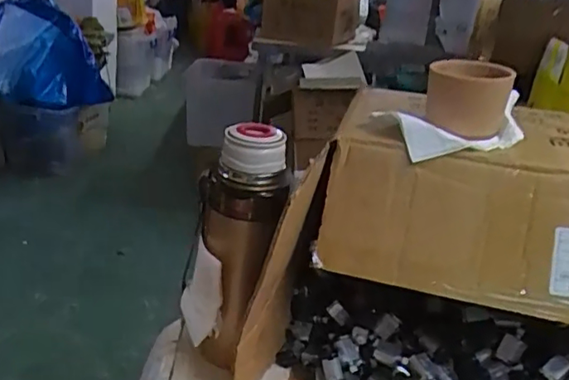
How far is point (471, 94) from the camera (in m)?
0.447
